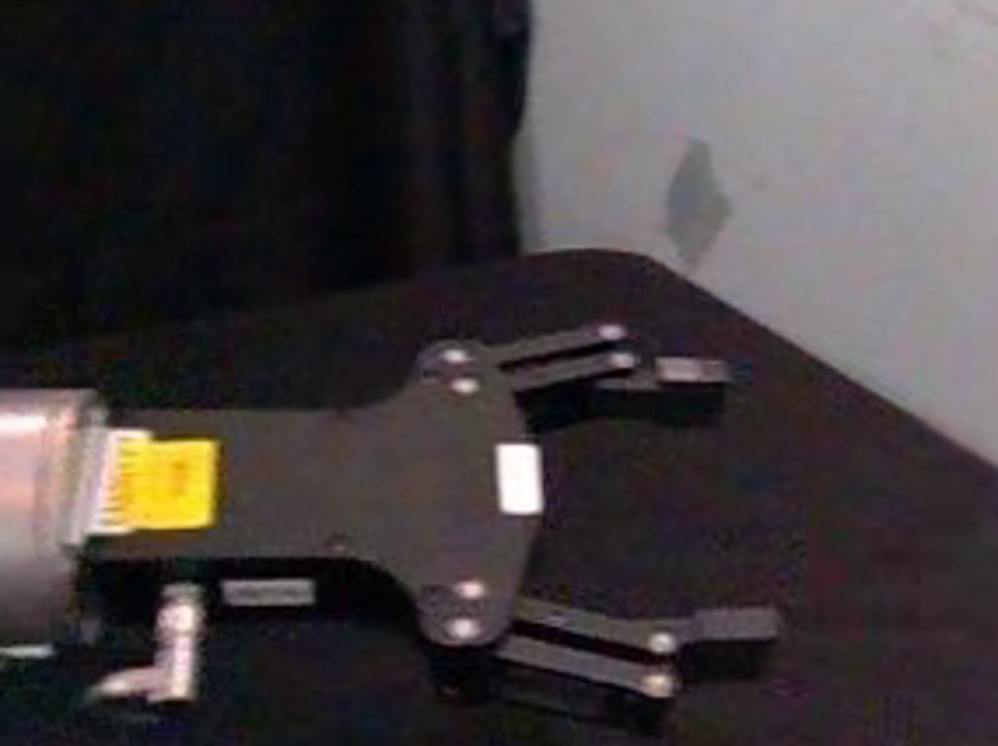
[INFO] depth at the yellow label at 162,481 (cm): 29.8
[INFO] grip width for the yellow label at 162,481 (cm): 2.2
